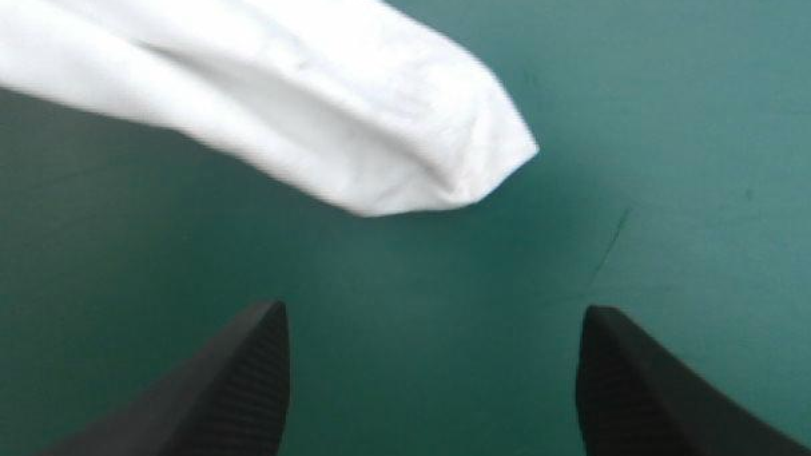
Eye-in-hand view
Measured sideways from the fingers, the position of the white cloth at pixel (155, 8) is 86 millimetres to the left.
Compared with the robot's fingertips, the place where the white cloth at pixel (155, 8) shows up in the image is higher.
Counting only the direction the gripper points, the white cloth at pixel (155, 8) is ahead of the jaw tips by 110 millimetres.
